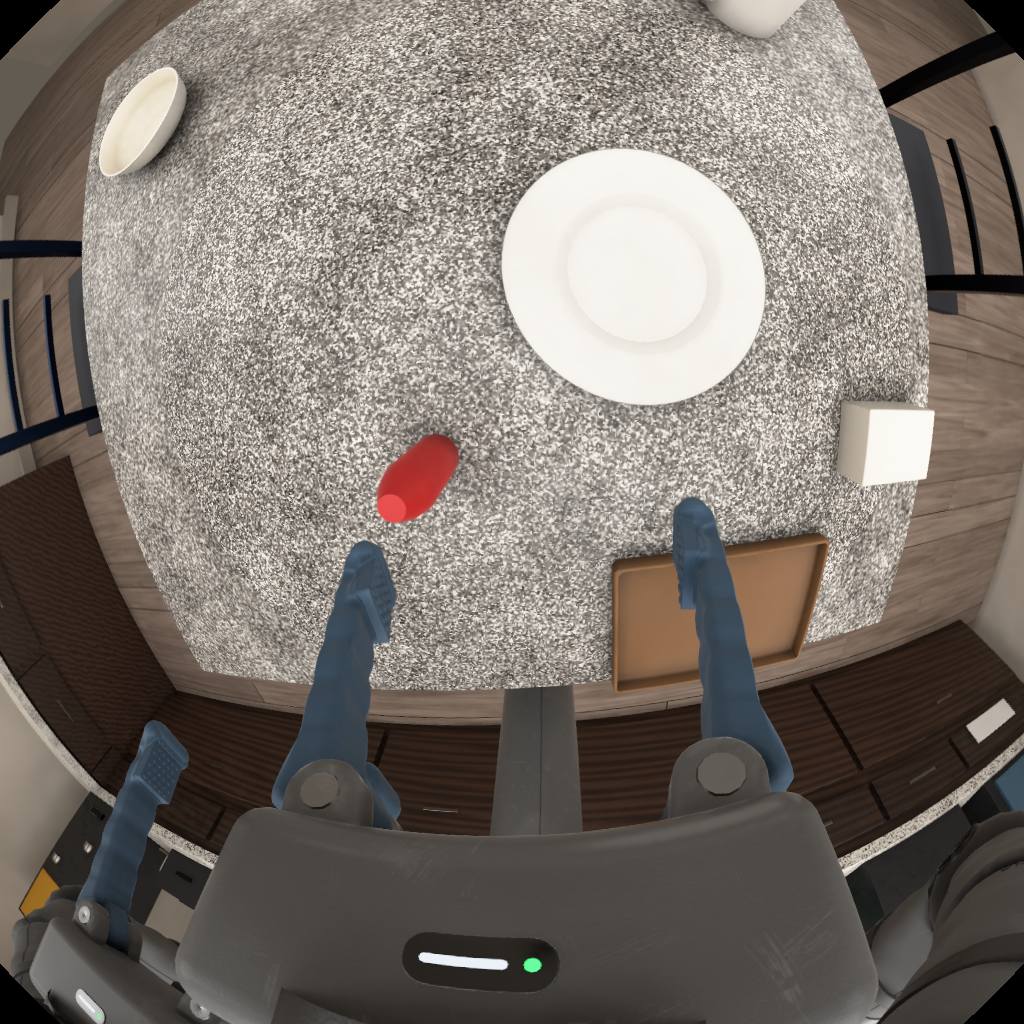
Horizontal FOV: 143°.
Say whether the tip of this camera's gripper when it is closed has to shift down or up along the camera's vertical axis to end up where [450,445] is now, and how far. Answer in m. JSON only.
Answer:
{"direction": "up", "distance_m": 0.077}

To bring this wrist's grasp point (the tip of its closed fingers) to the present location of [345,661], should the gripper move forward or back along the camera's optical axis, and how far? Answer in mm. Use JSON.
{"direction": "back", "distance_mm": 68}

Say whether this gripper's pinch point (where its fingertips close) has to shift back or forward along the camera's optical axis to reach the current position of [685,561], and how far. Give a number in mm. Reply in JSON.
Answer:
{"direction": "back", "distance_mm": 45}

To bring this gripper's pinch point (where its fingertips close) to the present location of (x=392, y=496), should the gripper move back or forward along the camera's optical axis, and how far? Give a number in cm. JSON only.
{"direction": "forward", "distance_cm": 8.1}

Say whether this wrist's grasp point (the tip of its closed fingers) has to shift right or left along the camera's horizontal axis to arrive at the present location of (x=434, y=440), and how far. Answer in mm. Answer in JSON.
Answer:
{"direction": "left", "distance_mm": 74}

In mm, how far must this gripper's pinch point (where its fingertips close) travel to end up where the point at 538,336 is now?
215

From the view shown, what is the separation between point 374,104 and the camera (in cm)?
24.2

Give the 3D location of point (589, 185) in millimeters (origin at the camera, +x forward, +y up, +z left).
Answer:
(263, 272, -65)

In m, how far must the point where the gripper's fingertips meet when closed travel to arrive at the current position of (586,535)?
0.236

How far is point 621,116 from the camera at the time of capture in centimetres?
24.2

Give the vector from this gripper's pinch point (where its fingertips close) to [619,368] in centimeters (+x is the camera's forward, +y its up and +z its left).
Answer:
(14.8, 13.8, -8.4)

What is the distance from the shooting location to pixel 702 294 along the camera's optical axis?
302 mm

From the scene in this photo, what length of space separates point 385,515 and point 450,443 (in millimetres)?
125

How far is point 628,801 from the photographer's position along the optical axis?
1.122 meters

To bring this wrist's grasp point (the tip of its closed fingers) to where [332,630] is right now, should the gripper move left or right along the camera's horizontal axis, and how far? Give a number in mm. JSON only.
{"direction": "left", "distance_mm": 65}

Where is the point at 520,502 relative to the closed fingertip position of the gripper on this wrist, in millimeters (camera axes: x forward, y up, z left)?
(217, 26, -1)

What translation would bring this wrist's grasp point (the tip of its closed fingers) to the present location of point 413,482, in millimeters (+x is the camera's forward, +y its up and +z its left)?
(94, 37, 73)

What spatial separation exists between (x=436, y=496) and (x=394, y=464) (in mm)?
39

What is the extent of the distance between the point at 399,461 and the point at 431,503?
0.126ft

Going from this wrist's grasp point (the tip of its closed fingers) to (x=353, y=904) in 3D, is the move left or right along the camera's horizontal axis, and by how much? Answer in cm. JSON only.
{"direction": "left", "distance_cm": 2.8}
